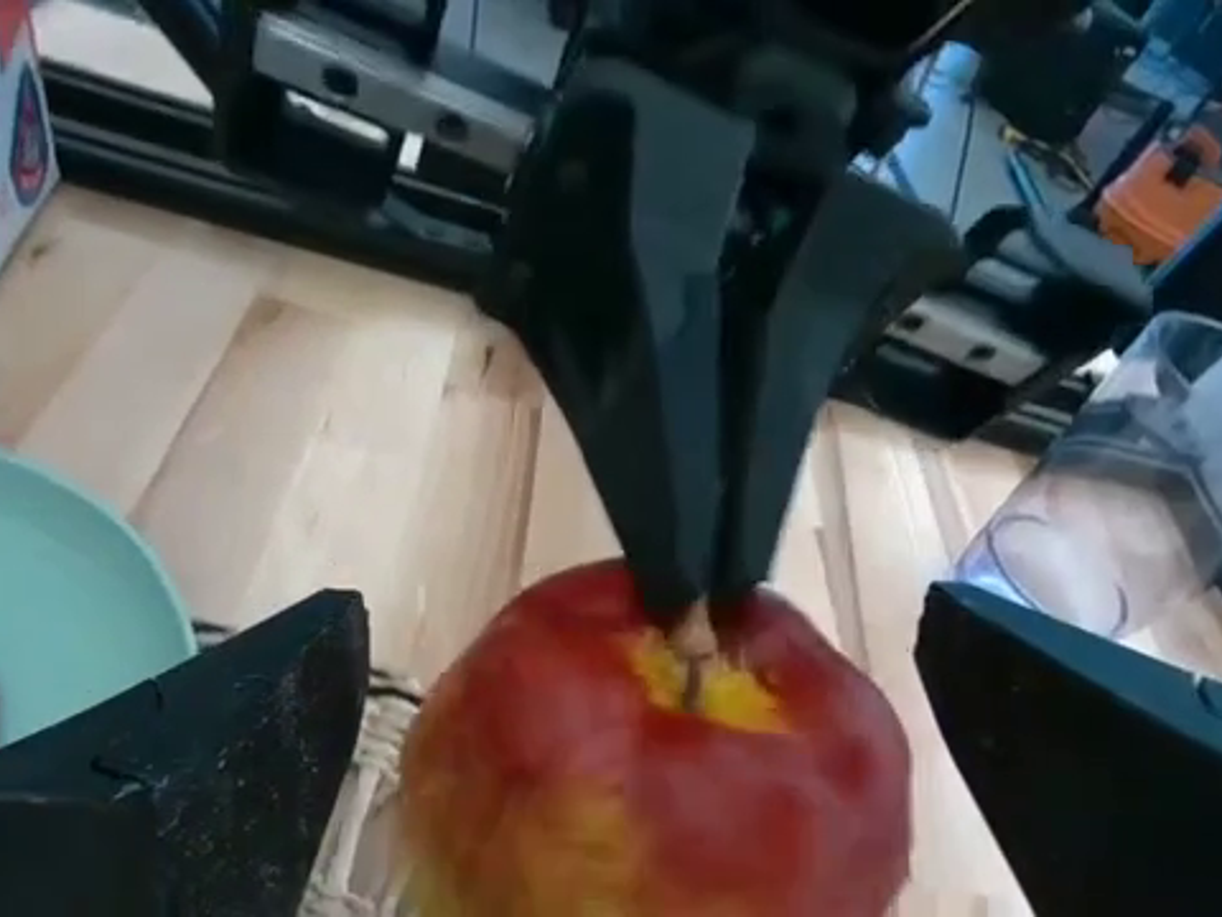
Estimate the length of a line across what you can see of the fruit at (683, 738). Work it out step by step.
True size: about 6.8 cm
Edges: (411, 738), (905, 738)
Apparent size = 905 - 411 = 494 px
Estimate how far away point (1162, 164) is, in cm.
297.4
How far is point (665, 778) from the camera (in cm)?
9.8
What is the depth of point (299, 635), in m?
0.086
